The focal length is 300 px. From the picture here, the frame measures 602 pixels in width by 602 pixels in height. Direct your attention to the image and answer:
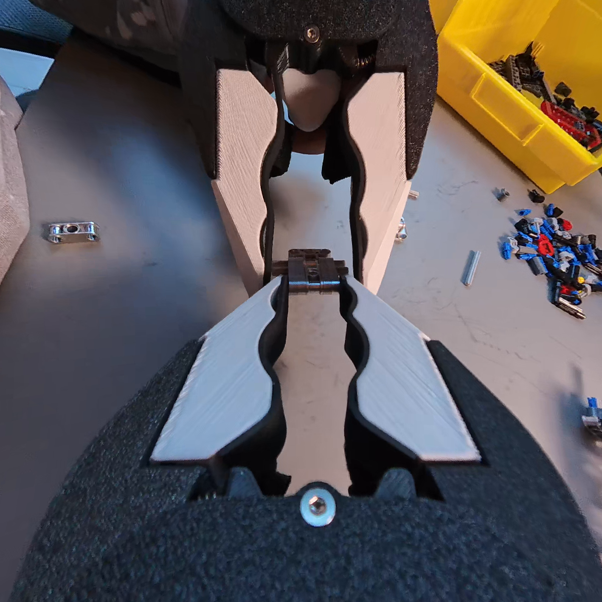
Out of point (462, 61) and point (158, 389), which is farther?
point (462, 61)

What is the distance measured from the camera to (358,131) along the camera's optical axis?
0.419 ft

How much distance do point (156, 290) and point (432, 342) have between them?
0.150m

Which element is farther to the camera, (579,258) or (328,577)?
(579,258)

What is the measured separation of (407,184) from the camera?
0.132 meters

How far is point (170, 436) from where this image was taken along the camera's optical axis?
68mm

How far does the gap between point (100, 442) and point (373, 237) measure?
118 mm

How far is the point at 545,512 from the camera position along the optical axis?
0.167 ft

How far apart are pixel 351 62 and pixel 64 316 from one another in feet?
0.582

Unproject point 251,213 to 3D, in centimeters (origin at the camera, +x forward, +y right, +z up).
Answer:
(13.4, -2.1, 3.7)

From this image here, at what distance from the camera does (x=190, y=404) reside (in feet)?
0.247

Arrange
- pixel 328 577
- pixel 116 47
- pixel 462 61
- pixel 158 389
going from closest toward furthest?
pixel 328 577
pixel 158 389
pixel 116 47
pixel 462 61

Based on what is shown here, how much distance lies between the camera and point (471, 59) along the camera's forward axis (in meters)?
0.302

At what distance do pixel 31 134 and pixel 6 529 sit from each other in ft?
0.713

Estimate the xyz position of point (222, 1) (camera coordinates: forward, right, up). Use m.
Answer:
(0.116, -0.028, 0.108)

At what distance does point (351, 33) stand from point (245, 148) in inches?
2.28

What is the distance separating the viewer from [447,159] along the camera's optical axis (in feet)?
1.007

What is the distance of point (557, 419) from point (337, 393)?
0.529 feet

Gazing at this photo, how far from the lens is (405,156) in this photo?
5.09 inches

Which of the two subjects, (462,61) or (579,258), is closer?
(579,258)

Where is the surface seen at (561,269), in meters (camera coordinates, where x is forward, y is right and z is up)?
(0.261, 0.233, 0.028)

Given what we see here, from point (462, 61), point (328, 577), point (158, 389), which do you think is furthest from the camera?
point (462, 61)

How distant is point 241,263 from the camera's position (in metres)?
0.145
